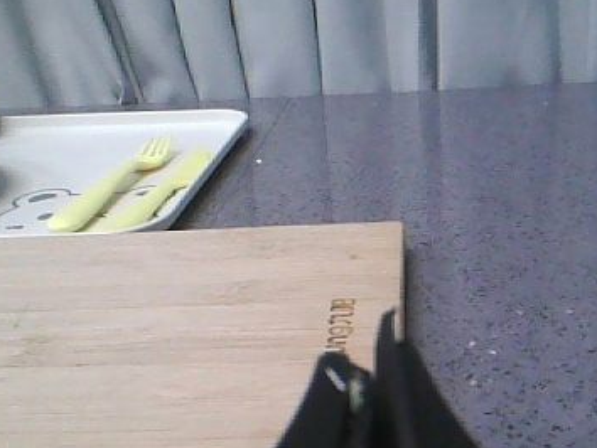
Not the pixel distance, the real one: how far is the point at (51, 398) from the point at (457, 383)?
The straight-line distance between the point at (51, 398) and the point at (457, 383) is 14.5cm.

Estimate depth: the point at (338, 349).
The distance from the camera to the point at (338, 349) is 30.5cm.

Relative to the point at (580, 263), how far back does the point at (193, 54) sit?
Relative to the camera, the point at (193, 54) is deeper than the point at (580, 263) by 38.3cm.

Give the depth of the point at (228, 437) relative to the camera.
The depth of the point at (228, 437) is 26.6cm.

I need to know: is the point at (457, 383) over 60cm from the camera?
No.

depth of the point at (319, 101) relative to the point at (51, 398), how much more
Subtracting the depth of the point at (51, 398) from that of the point at (319, 101) gives 45.3cm.

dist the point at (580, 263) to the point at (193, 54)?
Measured point to point, the point at (580, 263) and the point at (193, 54) are 48.3cm apart.

